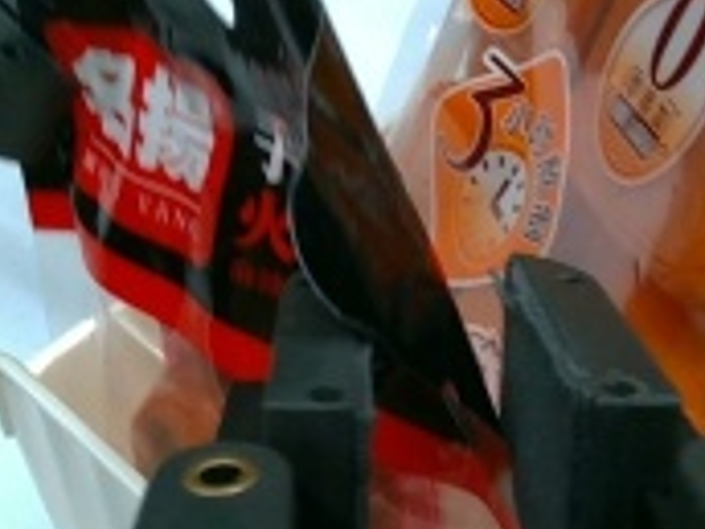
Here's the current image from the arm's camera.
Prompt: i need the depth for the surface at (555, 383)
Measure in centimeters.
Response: The surface at (555, 383) sits 8.0 centimeters from the camera.

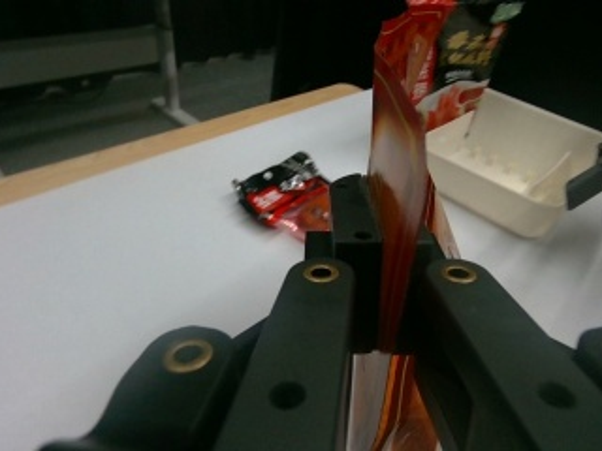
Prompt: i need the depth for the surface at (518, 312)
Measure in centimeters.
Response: The surface at (518, 312) sits 6.3 centimeters from the camera.

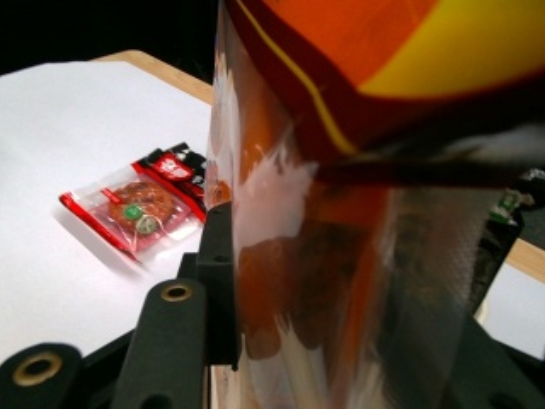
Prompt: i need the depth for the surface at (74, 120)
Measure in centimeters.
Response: The surface at (74, 120) sits 47.7 centimeters from the camera.

